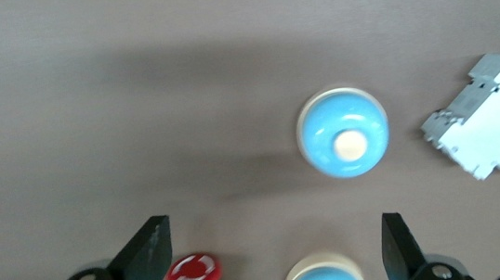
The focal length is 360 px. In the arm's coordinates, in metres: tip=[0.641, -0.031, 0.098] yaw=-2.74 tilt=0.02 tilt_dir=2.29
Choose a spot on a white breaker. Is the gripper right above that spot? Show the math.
White breaker: pixel (498, 125)
Going straight down, the gripper lands at: (282, 150)
Gap right in the image ≈ 0.141 m
Gap up in the image ≈ 0.024 m
Image right, in the arm's axes = (cos(yaw), sin(yaw)) = (cos(-2.74), sin(-2.74)) = (-0.920, -0.391)
Image up, in the arm's axes = (-sin(yaw), cos(yaw)) = (0.391, -0.920)
Move = gap right × image right + gap up × image up = 0.141 × (-0.920, -0.391) + 0.024 × (0.391, -0.920) = (-0.120, -0.077) m
Goal = tip + move = (0.641, -0.031) + (-0.120, -0.077) = (0.521, -0.108) m
Distance to move = √((-0.120)² + (-0.077)²) = 0.143 m
Lined up (within 0.02 m)? 0.143 ≥ 0.02, so no
